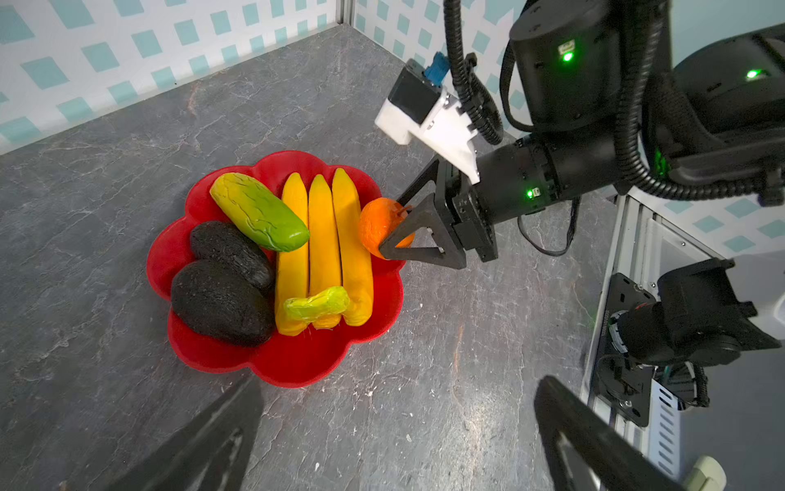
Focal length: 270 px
1. Taking x to grow rightward, would the offset dx = x_object - x_centre for the green fruit @ [259, 210] be positive or negative?
negative
2. With col = 1 - int(2 * x / width), which index would the green fruit @ [259, 210] get, column 0 or column 1?
column 1
